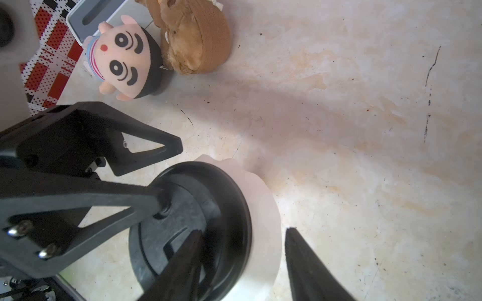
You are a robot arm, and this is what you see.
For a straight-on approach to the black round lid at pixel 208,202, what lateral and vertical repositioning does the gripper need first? left: 22 mm, then up: 13 mm
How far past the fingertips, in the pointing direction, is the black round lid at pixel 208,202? 17 mm
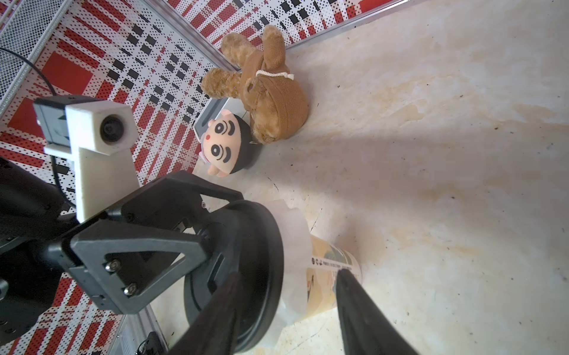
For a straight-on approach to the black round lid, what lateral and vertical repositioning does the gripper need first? left: 31 mm, then up: 0 mm
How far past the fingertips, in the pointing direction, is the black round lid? 38 mm
